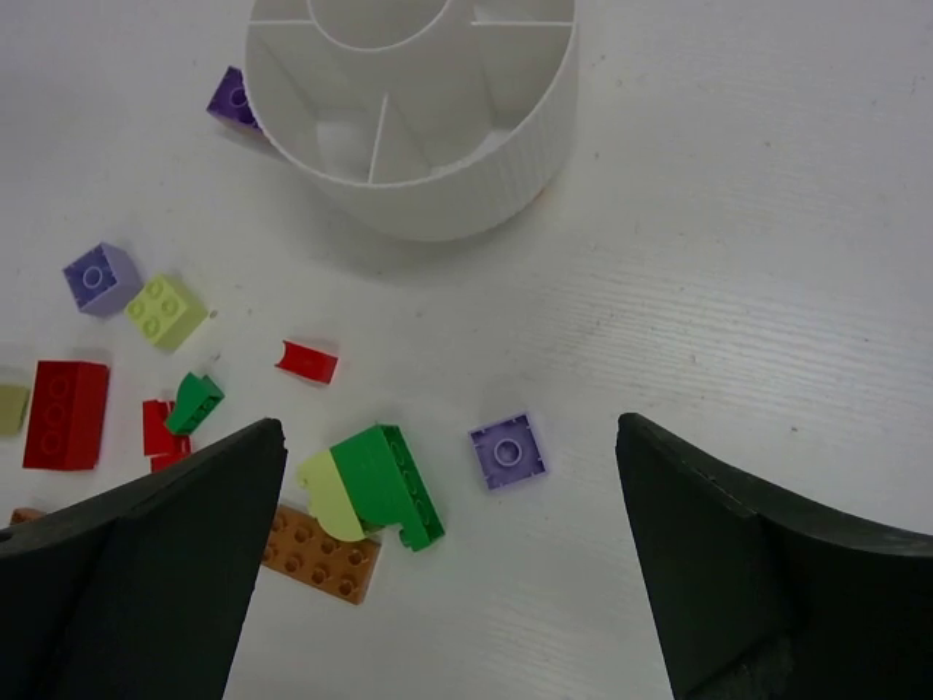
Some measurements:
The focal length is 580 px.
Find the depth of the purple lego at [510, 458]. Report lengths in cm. 28.1 cm.
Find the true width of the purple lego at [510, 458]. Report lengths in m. Around 0.029 m, I'd say.
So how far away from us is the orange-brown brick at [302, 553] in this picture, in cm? 30.4 cm, roughly.
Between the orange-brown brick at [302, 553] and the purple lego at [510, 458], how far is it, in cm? 12.4 cm or so.
